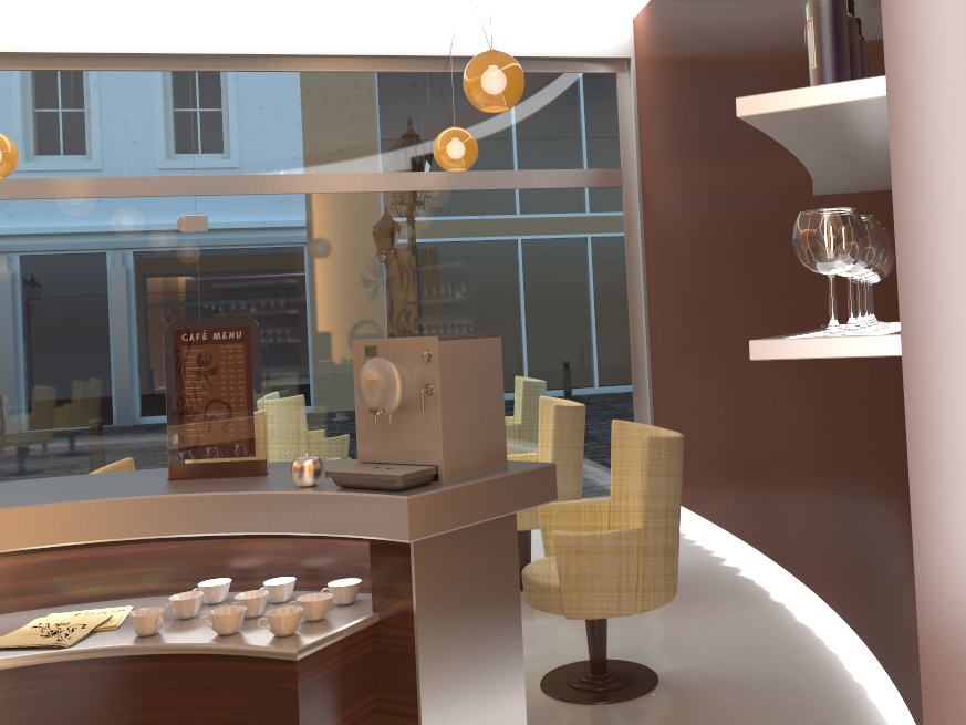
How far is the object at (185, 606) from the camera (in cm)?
226.7
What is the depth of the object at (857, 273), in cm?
187.8
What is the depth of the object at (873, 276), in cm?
203.6
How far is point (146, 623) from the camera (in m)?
2.130
